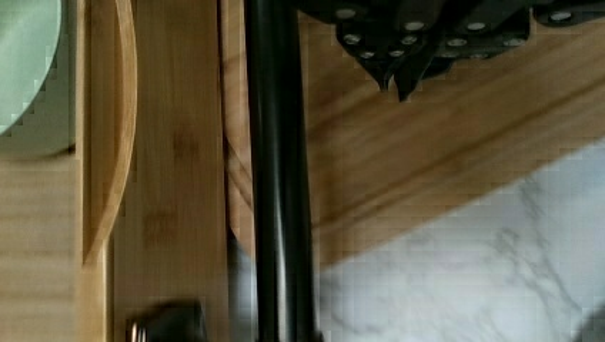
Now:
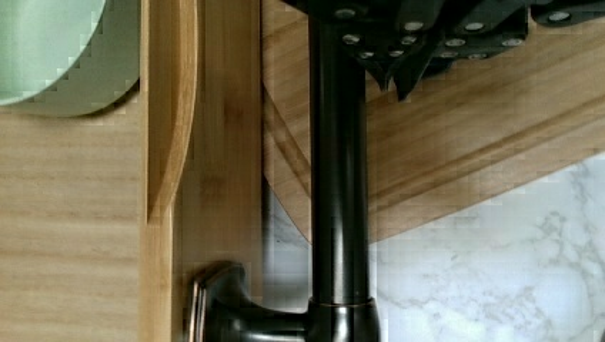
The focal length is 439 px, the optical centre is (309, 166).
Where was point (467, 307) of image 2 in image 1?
[425, 331]
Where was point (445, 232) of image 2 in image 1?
[399, 255]
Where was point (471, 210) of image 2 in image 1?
[423, 231]
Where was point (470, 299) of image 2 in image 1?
[427, 324]
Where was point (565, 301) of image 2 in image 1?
[524, 322]
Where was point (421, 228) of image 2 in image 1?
[375, 252]
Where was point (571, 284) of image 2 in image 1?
[528, 304]
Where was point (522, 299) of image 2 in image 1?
[480, 322]
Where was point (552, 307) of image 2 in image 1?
[511, 328]
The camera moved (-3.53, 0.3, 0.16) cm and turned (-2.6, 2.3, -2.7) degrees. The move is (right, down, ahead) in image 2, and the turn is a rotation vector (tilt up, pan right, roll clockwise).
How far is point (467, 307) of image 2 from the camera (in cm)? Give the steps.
In image 1: (425, 331)
Lens distortion: small
Without the rotation = (425, 331) rotated by (2.6, -2.3, 2.7) degrees = (397, 312)
Parallax in x = 397 − 467 = -70 px
Pixels from centre = 397 − 309 = 88 px
Depth = (focal length × move right − pixels from centre × move ahead) ÷ parallax = (439 × (-3.53) − 88 × 0.16) ÷ (-70) = (-1549.67 − 14.08) ÷ (-70) = -1563.75 ÷ (-70) = 22.3 cm
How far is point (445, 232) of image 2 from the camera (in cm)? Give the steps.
In image 1: (399, 255)
Lens distortion: small
Without the rotation = (399, 255) rotated by (2.6, -2.3, 2.7) degrees = (376, 238)
Parallax in x = 376 − 445 = -69 px
Pixels from centre = 376 − 309 = 67 px
Depth = (focal length × move right − pixels from centre × move ahead) ÷ parallax = (439 × (-3.53) − 67 × 0.16) ÷ (-69) = (-1549.67 − 10.72) ÷ (-69) = -1560.39 ÷ (-69) = 22.6 cm
